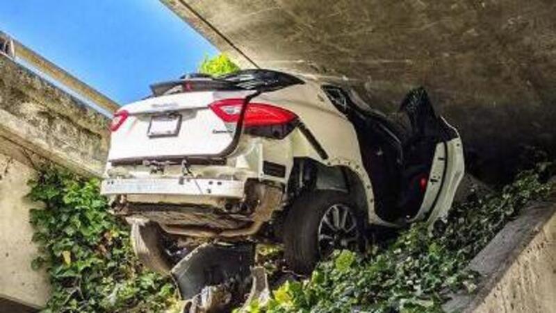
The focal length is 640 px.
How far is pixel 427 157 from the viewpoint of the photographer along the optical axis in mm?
6539

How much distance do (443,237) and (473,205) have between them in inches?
53.1

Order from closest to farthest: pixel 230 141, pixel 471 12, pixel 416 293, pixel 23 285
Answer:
pixel 416 293
pixel 230 141
pixel 471 12
pixel 23 285

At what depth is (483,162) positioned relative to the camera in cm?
858

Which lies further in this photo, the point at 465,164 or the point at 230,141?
the point at 465,164

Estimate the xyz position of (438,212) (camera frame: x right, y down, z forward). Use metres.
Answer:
(1.60, 0.56, 6.33)

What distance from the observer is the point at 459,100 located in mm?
7262

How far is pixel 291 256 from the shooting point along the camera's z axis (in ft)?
17.1

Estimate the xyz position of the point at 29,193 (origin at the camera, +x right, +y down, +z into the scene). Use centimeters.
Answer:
(-280, 42, 716)

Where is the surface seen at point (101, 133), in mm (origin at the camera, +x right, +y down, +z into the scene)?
(-2208, -287, 7965)

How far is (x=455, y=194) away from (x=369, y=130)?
1.34 m

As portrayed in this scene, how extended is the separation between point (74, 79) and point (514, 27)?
540cm

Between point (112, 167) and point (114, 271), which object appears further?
point (114, 271)

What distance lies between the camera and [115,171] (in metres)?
5.21

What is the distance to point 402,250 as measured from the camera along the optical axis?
5312 mm

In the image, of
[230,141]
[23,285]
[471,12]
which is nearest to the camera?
[230,141]

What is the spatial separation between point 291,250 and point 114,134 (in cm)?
178

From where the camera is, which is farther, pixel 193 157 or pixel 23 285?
pixel 23 285

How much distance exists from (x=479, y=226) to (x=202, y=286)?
2562 mm

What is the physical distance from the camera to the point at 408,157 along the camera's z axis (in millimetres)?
6715

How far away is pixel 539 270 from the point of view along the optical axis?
455 centimetres

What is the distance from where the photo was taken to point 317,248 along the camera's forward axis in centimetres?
521

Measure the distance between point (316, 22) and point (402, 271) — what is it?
311 centimetres
